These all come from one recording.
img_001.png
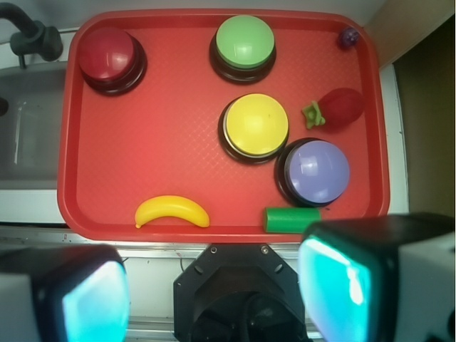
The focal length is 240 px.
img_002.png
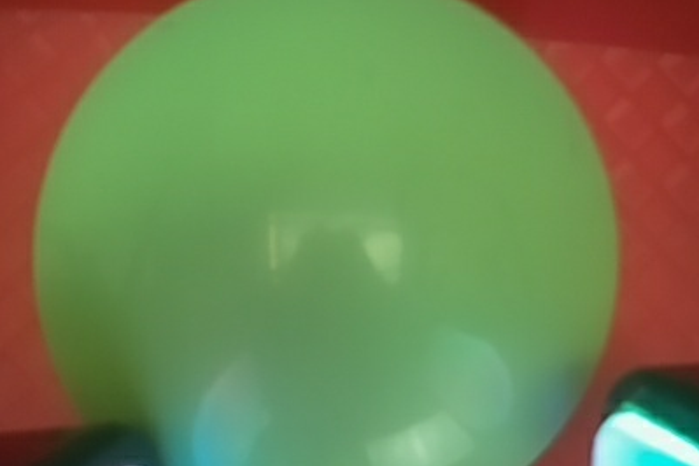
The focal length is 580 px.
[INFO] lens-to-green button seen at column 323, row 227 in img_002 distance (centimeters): 7
